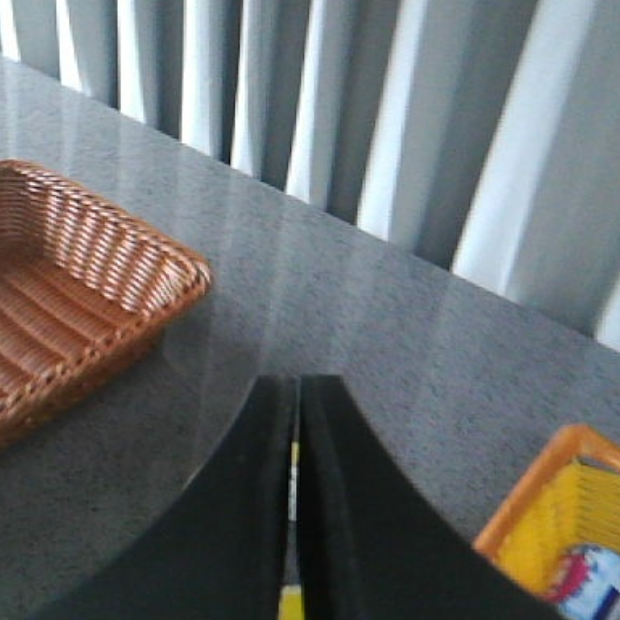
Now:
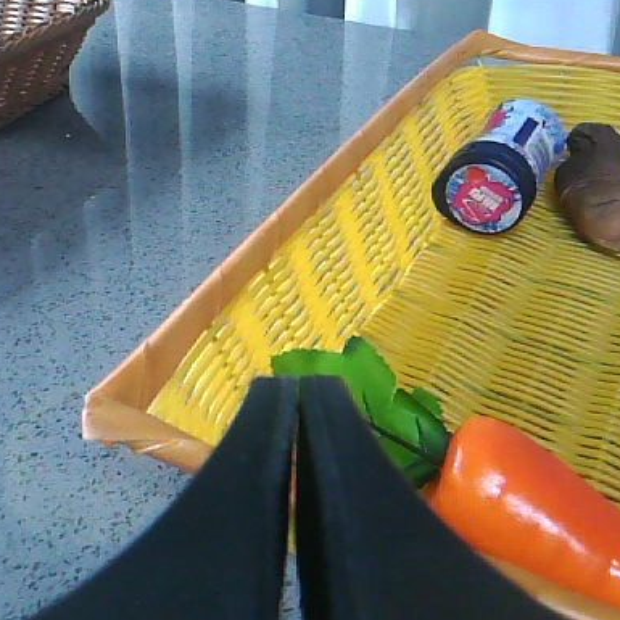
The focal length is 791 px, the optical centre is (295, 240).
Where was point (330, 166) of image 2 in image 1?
out of view
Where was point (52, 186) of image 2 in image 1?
[115, 507]
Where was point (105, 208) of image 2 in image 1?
hidden
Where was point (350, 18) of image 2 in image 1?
[455, 269]
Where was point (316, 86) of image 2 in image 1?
[403, 381]
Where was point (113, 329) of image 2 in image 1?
out of view
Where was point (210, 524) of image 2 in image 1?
on the gripper
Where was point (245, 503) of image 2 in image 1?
on the gripper
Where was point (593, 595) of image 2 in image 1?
out of view
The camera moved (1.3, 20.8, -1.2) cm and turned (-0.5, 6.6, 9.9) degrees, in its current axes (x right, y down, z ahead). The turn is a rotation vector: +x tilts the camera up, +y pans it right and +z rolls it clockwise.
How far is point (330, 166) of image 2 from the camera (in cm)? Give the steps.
In image 1: out of view, so can't triangulate
Depth by eye ≈ 34.1 cm
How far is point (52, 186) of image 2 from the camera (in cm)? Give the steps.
In image 1: (115, 507)
Lens distortion: small
With the camera's turn undone = (115, 507) rotated by (0.5, -6.6, -9.9) degrees = (68, 543)
Shift in y = 543 − 186 = 357 px
Pixels from centre = 543 − 240 = 303 px
Depth = (focal length × move down − pixels from centre × move ahead) / shift = (791 × 20.8 − 303 × (-1.2)) / 357 = (16452.8 − (-363.6)) / 357 = 16816.4 / 357 = 47.1 cm
